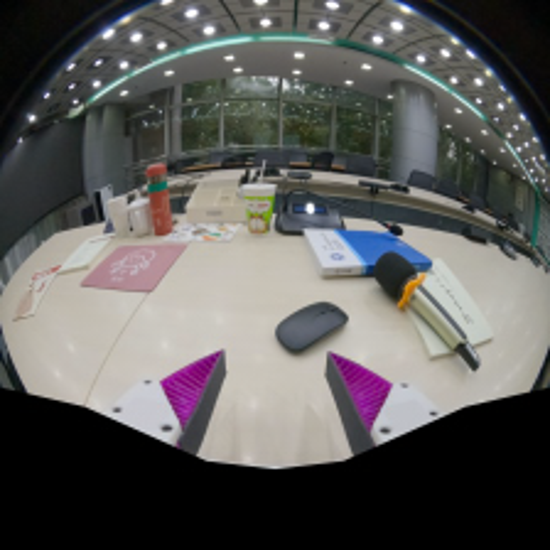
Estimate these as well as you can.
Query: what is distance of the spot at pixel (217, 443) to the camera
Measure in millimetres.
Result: approximately 157 mm
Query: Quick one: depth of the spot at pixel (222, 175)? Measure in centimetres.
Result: approximately 182.6 cm
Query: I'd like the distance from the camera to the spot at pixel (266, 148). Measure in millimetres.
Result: approximately 4483 mm
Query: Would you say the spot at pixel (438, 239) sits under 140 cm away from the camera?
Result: yes
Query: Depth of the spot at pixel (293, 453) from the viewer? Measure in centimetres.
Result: approximately 15.3 cm
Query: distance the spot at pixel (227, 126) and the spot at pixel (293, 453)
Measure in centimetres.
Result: approximately 546.8 cm
